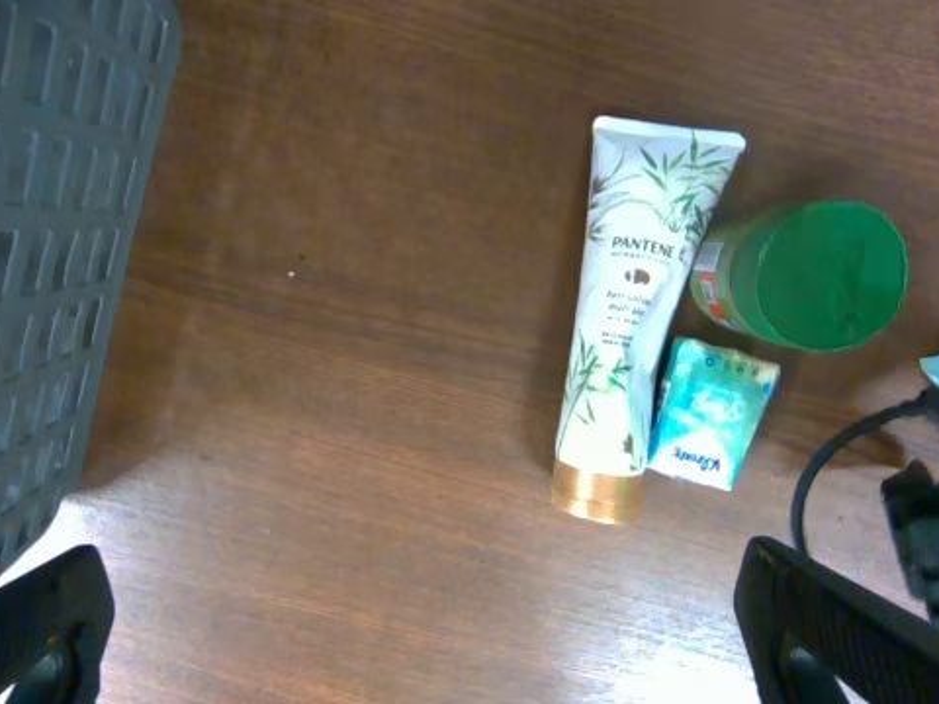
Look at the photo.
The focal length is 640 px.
Question: Would a 6.7 in advance of the TCP along its approach vector fall short of the tube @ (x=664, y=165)?
Answer: Yes

Question: Is the pale green pouch positioned less than 20 in from the arm's fingertips?
Answer: Yes

Question: The green-lidded jar, left of the hand or right of it? Tell me briefly.
Answer: Right, as far as I can tell.

Question: In the wrist view, how should the gripper be shifted to sit in line with the tube? Answer in a sentence.
Answer: Translate 4.8 in right and 0.6 in up.

